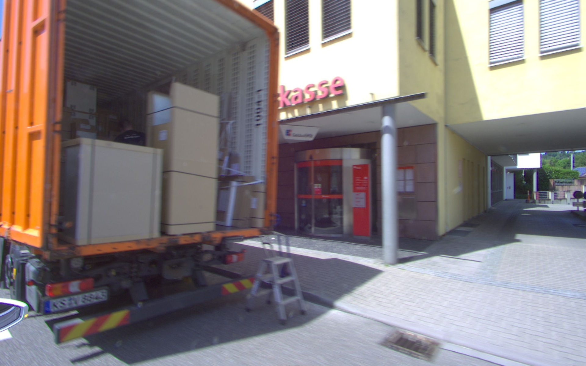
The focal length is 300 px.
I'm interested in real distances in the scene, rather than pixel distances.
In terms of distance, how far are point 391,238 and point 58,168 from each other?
17.0 ft

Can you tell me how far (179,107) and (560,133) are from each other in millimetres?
12474

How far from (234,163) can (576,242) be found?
893 centimetres

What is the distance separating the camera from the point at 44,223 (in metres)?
2.39

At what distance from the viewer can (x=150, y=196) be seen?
3.06m

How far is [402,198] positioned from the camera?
8.49 m

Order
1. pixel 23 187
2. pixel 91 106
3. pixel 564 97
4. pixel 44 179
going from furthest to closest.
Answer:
pixel 564 97, pixel 91 106, pixel 23 187, pixel 44 179

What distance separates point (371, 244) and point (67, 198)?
21.6 feet

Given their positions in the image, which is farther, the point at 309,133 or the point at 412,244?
the point at 309,133

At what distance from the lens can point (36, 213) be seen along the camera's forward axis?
248cm

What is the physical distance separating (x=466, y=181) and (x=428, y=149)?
178 inches

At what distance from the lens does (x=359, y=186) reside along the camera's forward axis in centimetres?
834

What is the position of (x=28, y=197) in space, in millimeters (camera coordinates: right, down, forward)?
(-2307, 77, 2614)

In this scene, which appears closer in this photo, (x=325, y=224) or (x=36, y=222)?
(x=36, y=222)

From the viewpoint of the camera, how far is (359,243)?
7.89 meters

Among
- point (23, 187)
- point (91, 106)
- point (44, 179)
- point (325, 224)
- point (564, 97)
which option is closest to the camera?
point (44, 179)

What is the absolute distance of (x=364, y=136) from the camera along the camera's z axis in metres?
9.20

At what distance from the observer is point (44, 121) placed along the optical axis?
2.38 m

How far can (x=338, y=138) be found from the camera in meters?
9.78

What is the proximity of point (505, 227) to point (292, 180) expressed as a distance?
25.8ft

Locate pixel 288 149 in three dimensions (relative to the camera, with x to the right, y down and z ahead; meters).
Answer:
(-0.18, -1.39, 11.10)

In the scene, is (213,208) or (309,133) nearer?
(213,208)

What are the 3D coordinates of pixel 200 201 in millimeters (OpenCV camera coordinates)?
(-1088, 151, 3531)
